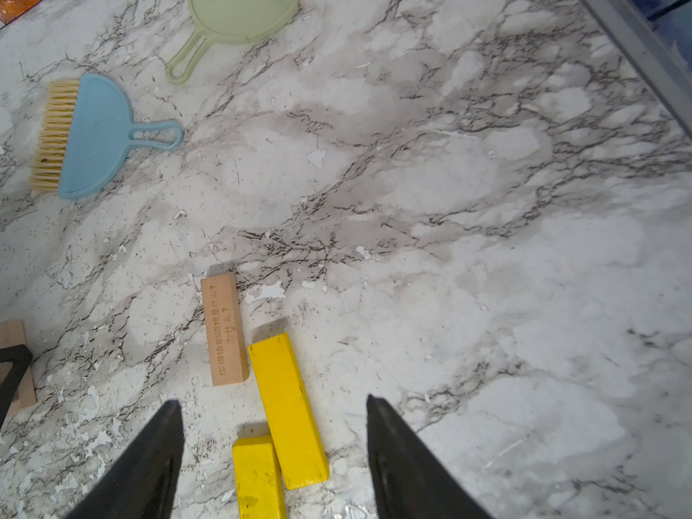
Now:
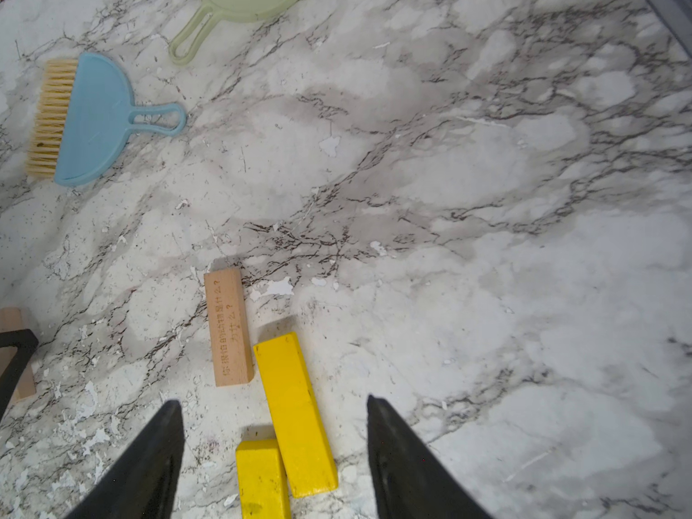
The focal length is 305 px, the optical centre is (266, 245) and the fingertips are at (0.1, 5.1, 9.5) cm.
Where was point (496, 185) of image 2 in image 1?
[470, 192]
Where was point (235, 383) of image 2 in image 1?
[231, 382]
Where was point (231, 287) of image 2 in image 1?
[226, 291]
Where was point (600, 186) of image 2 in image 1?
[562, 191]
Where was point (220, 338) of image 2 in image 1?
[217, 340]
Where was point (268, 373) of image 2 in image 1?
[262, 372]
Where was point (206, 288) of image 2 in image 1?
[203, 293]
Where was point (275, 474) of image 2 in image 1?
[270, 468]
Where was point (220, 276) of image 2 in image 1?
[215, 281]
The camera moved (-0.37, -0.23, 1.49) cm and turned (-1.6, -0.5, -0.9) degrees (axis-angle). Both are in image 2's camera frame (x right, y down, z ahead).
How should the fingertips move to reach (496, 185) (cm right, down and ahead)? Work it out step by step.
Match in image 1: (470, 192)
Lens distortion: small
Corrected for the turn = (470, 192) rotated by (1.6, 0.5, 0.9) degrees = (476, 186)
Parallax in x = 476 - 496 = -20 px
Pixels from centre = 476 - 266 = 210 px
Depth = (focal length * move right - pixels from centre * move ahead) / parallax = (305 * (-0.37) - 210 * 1.49) / (-20) = (-112.85 - 312.9) / (-20) = -425.75 / (-20) = 21.3 cm
Right of the camera ≈ 16.1 cm
Down from the camera ≈ -3.9 cm
From the fingertips = (right, down, depth) - fingertips = (16.1, -3.9, 21.3) - (0.1, 5.1, 9.5) = (16.0, -9.0, 11.8) cm
Between the fingers? no
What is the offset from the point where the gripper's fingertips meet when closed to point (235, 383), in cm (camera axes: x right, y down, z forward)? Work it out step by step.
Match in image 1: (231, 382)
Lens distortion: small
Corrected for the turn = (231, 382) rotated by (1.6, 0.5, 0.9) degrees = (232, 371)
Parallax in y = 371 - 383 = -12 px
Pixels from centre = 371 - 245 = 126 px
Depth = (focal length * move down - pixels from centre * move ahead) / parallax = (305 * (-0.23) - 126 * 1.49) / (-12) = (-70.15 - 187.74) / (-12) = -257.89 / (-12) = 21.5 cm
Right of the camera ≈ -2.2 cm
Down from the camera ≈ 9.0 cm
From the fingertips = (right, down, depth) - fingertips = (-2.2, 9.0, 21.5) - (0.1, 5.1, 9.5) = (-2.3, 3.9, 12.0) cm
Between the fingers? no
